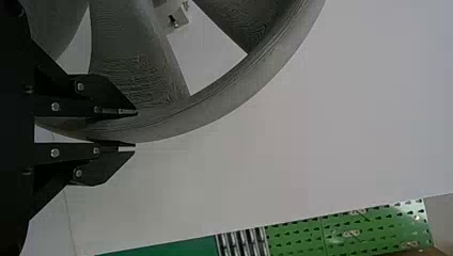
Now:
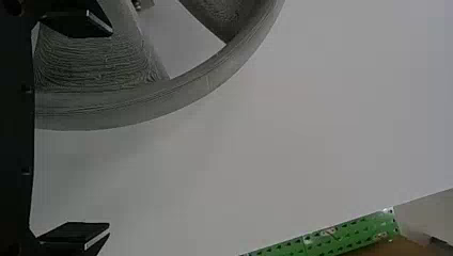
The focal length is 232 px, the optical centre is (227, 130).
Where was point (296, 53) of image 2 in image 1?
[305, 65]
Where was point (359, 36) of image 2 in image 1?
[366, 50]
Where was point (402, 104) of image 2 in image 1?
[403, 113]
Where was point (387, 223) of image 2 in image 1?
[419, 233]
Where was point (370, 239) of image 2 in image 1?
[397, 246]
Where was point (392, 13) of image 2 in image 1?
[401, 29]
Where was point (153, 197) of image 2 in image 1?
[179, 177]
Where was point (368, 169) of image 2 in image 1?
[364, 169]
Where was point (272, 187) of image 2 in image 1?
[276, 177]
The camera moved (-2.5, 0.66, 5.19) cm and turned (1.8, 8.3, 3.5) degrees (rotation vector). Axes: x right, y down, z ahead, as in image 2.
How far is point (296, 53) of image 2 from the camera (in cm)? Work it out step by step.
Match in image 1: (305, 65)
Lens distortion: small
Corrected for the turn = (305, 65) rotated by (-1.8, -8.3, -3.5) degrees = (265, 72)
Parallax in x = 265 − 296 = -31 px
Pixels from centre = 265 − 227 = 38 px
Depth = (focal length × move right − pixels from centre × move ahead) ÷ parallax = (232 × (-2.5) − 38 × 5.19) ÷ (-31) = (-580 − 197.22) ÷ (-31) = -777.22 ÷ (-31) = 25.1 cm
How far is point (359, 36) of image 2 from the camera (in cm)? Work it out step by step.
Match in image 1: (366, 50)
Lens distortion: small
Corrected for the turn = (366, 50) rotated by (-1.8, -8.3, -3.5) degrees = (318, 57)
Parallax in x = 318 − 359 = -41 px
Pixels from centre = 318 − 227 = 91 px
Depth = (focal length × move right − pixels from centre × move ahead) ÷ parallax = (232 × (-2.5) − 91 × 5.19) ÷ (-41) = (-580 − 472.29) ÷ (-41) = -1052.29 ÷ (-41) = 25.7 cm
